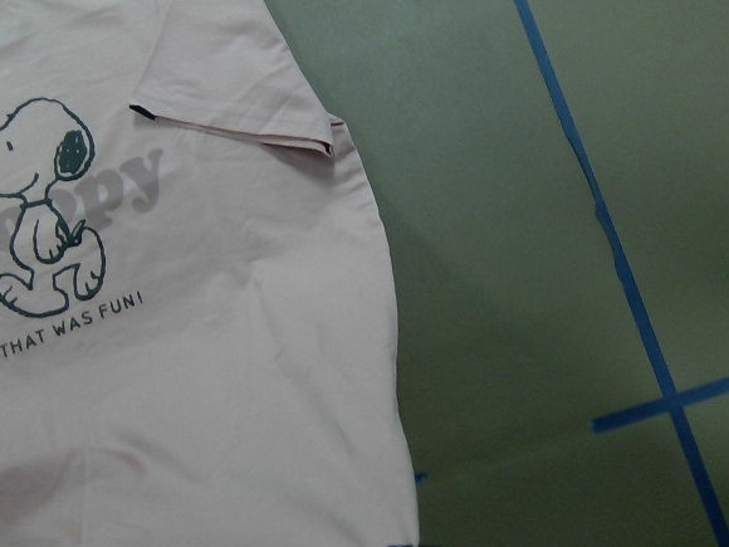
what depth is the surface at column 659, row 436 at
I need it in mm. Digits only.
403
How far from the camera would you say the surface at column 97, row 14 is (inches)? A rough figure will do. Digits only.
19
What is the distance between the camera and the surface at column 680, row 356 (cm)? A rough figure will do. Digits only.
41
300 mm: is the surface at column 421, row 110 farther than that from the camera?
yes
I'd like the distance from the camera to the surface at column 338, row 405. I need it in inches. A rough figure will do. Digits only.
15
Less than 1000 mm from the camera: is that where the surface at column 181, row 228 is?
yes
